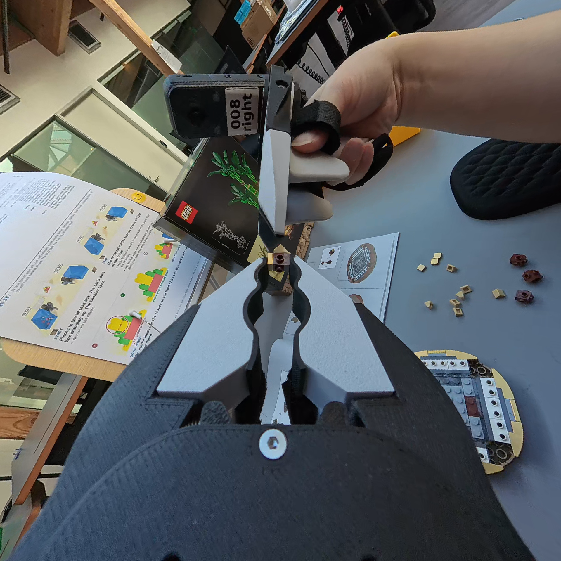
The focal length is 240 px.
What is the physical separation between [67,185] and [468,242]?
0.640 metres

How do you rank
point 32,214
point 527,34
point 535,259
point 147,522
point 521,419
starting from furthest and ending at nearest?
point 32,214
point 535,259
point 521,419
point 527,34
point 147,522

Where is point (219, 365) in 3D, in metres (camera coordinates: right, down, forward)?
(-0.018, 0.026, 0.071)

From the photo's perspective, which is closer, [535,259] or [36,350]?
[535,259]

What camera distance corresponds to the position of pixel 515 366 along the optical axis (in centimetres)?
21.3

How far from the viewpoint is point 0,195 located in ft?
1.368

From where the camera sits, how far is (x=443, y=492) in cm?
4.3

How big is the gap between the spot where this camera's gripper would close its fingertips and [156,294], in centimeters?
35.1

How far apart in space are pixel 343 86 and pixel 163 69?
518.3cm

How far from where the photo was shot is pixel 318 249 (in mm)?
475

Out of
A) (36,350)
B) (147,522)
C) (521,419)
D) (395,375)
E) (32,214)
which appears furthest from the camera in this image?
(32,214)

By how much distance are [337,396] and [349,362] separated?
11mm

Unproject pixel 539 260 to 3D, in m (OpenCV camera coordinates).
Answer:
(0.260, -0.020, 0.236)

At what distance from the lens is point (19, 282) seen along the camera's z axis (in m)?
0.346

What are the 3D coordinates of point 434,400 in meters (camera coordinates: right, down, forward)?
(0.041, 0.031, 0.062)

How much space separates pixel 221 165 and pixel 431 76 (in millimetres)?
293

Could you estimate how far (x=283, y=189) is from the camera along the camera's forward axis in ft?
0.441

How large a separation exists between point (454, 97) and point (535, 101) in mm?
56

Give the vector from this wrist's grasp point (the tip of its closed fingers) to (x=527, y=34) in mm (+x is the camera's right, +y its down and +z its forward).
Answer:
(175, -159, 13)

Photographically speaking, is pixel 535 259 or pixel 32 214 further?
pixel 32 214

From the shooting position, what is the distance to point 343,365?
0.071 m

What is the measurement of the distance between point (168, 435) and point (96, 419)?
0.022 m

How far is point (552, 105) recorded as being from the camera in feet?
0.580

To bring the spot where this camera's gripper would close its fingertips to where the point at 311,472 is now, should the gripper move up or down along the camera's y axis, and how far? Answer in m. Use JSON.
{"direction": "down", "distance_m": 0.052}

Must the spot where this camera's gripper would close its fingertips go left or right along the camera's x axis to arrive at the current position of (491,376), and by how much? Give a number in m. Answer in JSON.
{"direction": "right", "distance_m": 0.193}

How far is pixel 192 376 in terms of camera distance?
0.224 feet

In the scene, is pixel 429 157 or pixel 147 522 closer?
pixel 147 522
